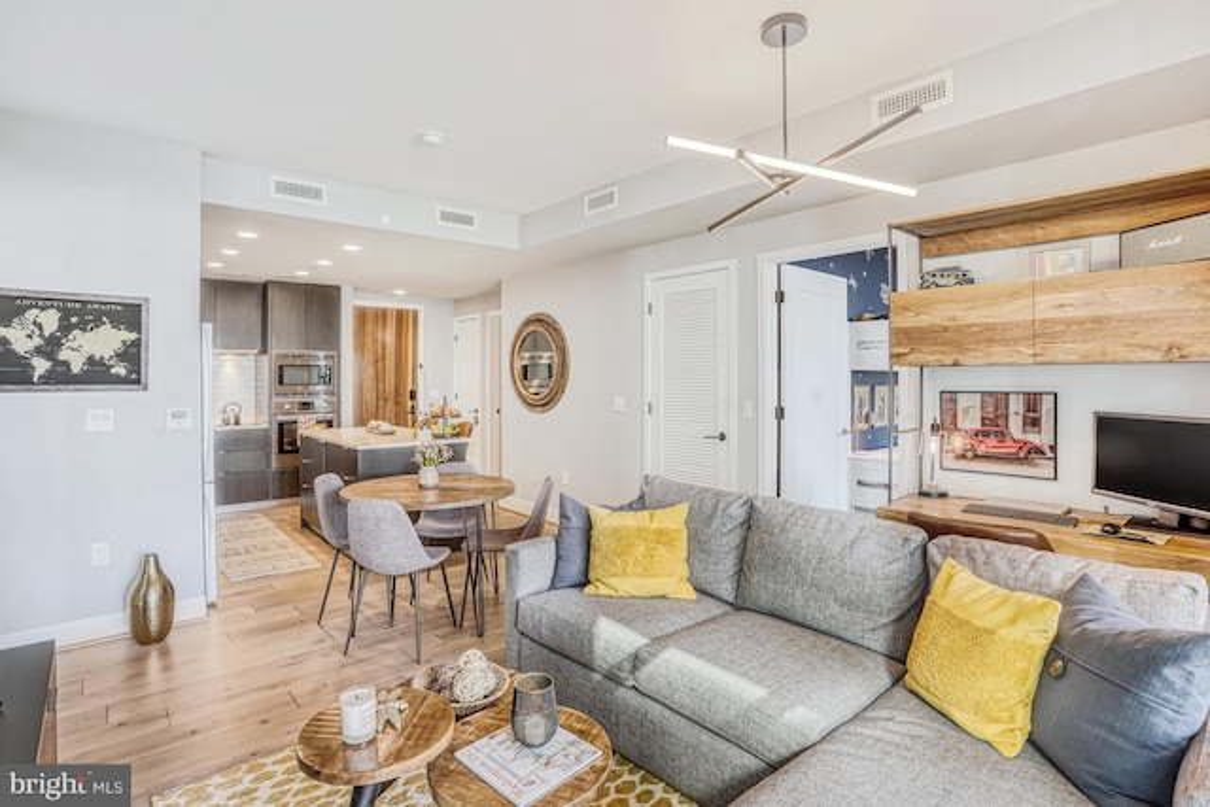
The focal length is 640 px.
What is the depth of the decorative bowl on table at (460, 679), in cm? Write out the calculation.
Edges: (411, 683), (510, 675)
True size ~ 30.5 cm
Size in pixels = sqrt((510 - 411)**2 + (683 - 675)**2) = 99 px
Depth = focal length * true size / size in pixels = 640 * 30.5 / 99 = 197.2 cm
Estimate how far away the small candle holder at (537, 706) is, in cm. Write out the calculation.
Edges: (534, 672), (534, 748)
True size ~ 19.5 cm
Size in pixels = 748 - 672 = 76 px
Depth = focal length * true size / size in pixels = 640 * 19.5 / 76 = 164.2 cm
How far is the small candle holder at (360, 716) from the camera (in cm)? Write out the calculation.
Edges: (356, 686), (361, 744)
True size ~ 14.6 cm
Size in pixels = sqrt((361 - 356)**2 + (744 - 686)**2) = 58 px
Depth = focal length * true size / size in pixels = 640 * 14.6 / 58 = 161.1 cm
